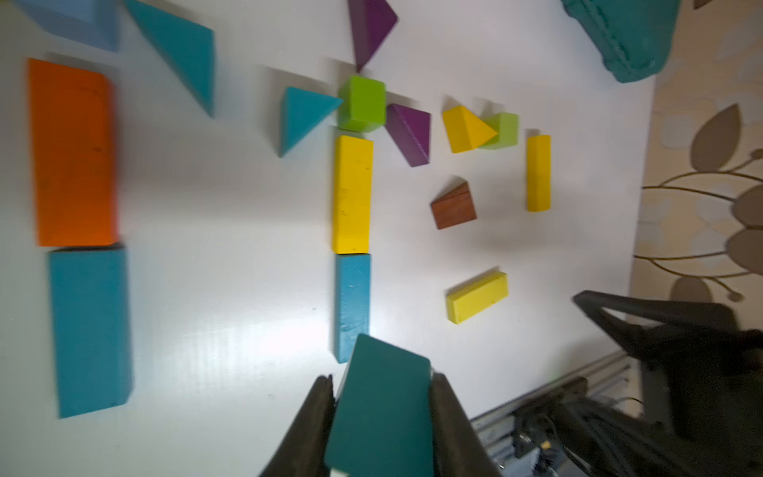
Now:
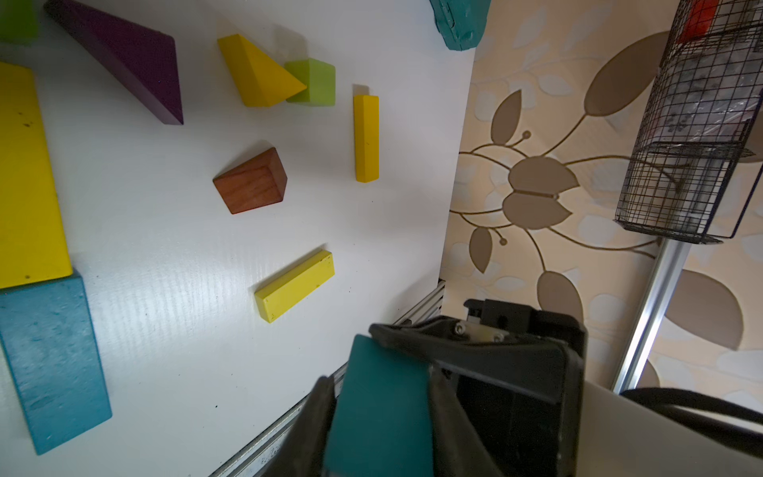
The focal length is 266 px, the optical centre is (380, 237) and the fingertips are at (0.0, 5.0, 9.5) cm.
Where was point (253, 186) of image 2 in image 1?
[457, 207]
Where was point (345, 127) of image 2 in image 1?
[520, 163]
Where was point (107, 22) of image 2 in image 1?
[408, 110]
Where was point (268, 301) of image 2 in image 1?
[456, 304]
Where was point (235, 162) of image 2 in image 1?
[444, 191]
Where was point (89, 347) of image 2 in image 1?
[367, 302]
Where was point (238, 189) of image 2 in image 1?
[446, 209]
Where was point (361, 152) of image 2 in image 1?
[533, 184]
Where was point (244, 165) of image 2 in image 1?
[451, 192]
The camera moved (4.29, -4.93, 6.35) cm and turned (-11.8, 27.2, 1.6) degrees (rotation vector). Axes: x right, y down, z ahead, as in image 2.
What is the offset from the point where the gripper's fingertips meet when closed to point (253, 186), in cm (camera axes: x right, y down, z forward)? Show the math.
In image 1: (457, 207)
Lens distortion: small
Without the rotation = (457, 207) rotated by (11.8, -27.2, -1.6) degrees = (326, 149)
Disparity in x = 326 - 253 = 73 px
Pixels from centre = 326 - 380 = -54 px
Depth = (focal length · move right - pixels from centre · move ahead) / disparity = (266 · 4.29 - (-54) · 6.35) / 73 = (1141.14 - (-342.9)) / 73 = 1484.04 / 73 = 20.3 cm
Right of the camera ≈ -9.7 cm
Down from the camera ≈ -3.6 cm
From the fingertips = (right, down, depth) - fingertips = (-9.7, -3.6, 20.3) - (0.0, 5.0, 9.5) = (-9.7, -8.6, 10.8) cm
If I closed now, would that point be between the fingertips? no
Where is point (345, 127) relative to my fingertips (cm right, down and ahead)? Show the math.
In image 1: (520, 163)
Lens distortion: small
Without the rotation = (520, 163) rotated by (11.8, -27.2, -1.6) degrees = (384, 110)
Disparity in x = 384 - 345 = 39 px
Pixels from centre = 384 - 380 = 4 px
Depth = (focal length · move right - pixels from centre · move ahead) / disparity = (266 · 4.29 - 4 · 6.35) / 39 = (1141.14 - 25.4) / 39 = 1115.74 / 39 = 28.6 cm
Right of the camera ≈ -3.7 cm
Down from the camera ≈ -11.0 cm
From the fingertips = (right, down, depth) - fingertips = (-3.7, -11.0, 28.6) - (0.0, 5.0, 9.5) = (-3.7, -16.0, 19.1) cm
If I closed now, would that point be between the fingertips? no
